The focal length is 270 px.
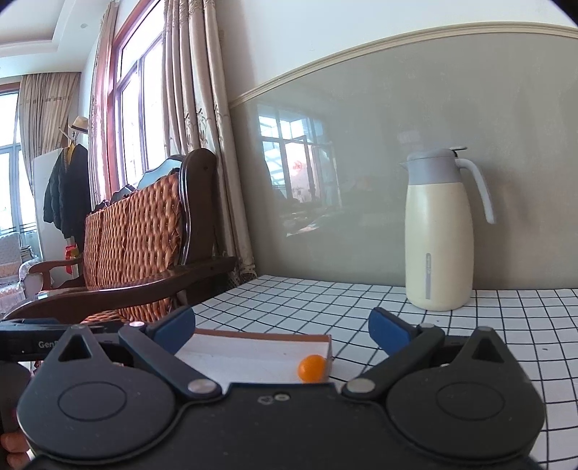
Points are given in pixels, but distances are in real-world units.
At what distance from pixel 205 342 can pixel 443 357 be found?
361 mm

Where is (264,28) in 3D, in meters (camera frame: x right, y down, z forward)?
(-0.063, -0.700, 0.654)

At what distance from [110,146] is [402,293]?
2.169 m

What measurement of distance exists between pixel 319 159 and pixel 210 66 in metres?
0.502

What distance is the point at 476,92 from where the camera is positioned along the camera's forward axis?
0.373 metres

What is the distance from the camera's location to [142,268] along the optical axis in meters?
0.856

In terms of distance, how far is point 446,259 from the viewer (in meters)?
0.379

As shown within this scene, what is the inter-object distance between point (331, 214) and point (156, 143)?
46.01 inches

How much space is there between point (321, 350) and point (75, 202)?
2.338 metres

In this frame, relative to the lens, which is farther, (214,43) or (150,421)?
(214,43)

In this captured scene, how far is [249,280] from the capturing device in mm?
822

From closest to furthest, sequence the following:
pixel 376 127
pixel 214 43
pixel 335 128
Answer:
pixel 376 127 → pixel 335 128 → pixel 214 43

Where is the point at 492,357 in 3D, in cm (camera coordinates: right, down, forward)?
(6.9, 3.6, 6.4)

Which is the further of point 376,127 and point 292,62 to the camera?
point 292,62

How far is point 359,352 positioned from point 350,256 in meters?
0.326

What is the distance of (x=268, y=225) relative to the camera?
2.595ft

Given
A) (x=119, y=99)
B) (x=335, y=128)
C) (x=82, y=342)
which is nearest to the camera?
(x=82, y=342)

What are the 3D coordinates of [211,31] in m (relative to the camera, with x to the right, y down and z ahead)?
(-0.251, -0.740, 0.683)

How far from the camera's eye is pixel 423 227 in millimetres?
398

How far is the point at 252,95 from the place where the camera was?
2.372 ft

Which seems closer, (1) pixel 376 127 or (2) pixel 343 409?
(2) pixel 343 409

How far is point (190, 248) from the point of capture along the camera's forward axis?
2.368 ft

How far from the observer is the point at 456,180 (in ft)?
1.196
